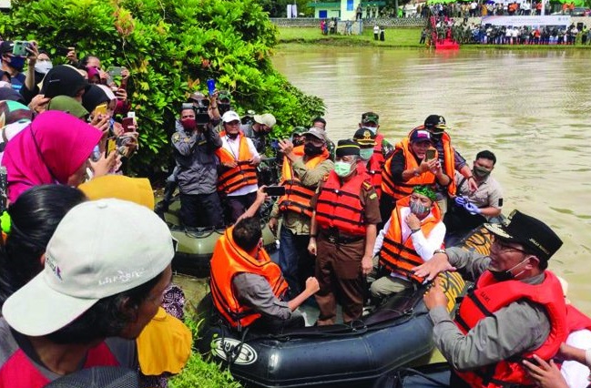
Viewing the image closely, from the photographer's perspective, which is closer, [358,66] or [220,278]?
[220,278]

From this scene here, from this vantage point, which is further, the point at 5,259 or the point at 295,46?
the point at 295,46

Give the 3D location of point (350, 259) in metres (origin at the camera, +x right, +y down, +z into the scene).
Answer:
(0.49, 0.59, 4.64)

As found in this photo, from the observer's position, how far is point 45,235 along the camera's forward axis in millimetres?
1537

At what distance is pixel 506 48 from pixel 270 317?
122ft

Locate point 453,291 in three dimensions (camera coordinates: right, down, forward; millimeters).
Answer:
(1482, 918, 4822)

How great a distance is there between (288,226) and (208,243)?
1057 millimetres

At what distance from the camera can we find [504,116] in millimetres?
15475

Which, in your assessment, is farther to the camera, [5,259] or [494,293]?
[494,293]

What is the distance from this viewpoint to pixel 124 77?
20.4ft

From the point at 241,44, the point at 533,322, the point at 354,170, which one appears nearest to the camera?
the point at 533,322

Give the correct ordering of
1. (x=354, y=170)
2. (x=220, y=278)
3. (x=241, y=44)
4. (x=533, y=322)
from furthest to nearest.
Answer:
(x=241, y=44) → (x=354, y=170) → (x=220, y=278) → (x=533, y=322)

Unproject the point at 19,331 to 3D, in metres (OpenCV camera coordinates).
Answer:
(-0.66, 0.33, 1.18)

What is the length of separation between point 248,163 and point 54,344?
4781mm

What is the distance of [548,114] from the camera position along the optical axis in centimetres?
1576

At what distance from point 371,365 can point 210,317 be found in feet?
4.58

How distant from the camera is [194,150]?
5677 millimetres

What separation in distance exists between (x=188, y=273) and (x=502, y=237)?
4.04 metres

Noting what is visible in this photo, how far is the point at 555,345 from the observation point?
257 centimetres

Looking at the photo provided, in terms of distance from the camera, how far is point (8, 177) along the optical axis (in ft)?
7.81

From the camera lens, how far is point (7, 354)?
4.03 ft

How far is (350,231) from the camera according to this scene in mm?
4601

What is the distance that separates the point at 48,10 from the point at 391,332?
5.60m
